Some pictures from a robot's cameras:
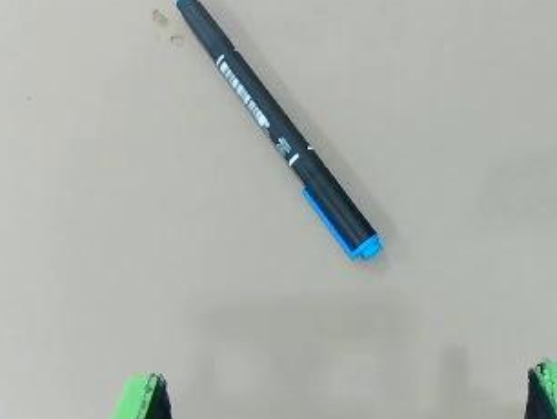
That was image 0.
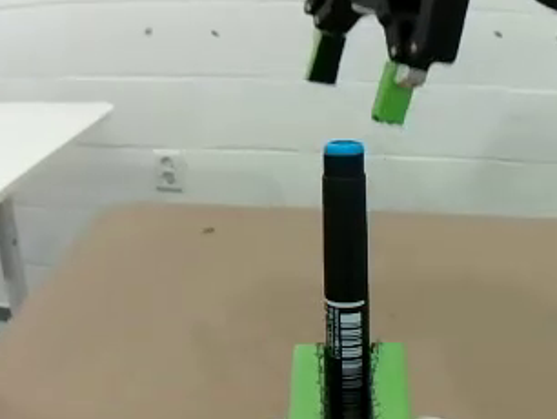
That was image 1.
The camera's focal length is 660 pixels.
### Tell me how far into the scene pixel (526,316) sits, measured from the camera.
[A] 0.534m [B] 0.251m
A

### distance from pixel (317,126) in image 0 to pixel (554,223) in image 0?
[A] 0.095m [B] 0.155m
A

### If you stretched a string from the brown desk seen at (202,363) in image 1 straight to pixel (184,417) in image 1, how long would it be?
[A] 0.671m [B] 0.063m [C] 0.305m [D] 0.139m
B

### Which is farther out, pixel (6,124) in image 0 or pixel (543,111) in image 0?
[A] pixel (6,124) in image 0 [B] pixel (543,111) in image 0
A

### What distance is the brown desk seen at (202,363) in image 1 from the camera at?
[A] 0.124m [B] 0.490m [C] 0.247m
B

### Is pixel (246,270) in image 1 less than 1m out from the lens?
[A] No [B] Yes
B

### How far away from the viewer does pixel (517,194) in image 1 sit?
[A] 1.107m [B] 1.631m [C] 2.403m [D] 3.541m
B

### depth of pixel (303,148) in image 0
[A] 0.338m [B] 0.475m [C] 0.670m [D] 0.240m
D

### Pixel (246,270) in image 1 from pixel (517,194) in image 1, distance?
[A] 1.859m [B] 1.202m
B

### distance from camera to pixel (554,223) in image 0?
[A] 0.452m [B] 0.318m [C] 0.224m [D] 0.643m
C

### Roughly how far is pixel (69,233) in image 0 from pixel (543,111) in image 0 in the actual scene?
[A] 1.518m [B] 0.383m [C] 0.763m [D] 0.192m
D

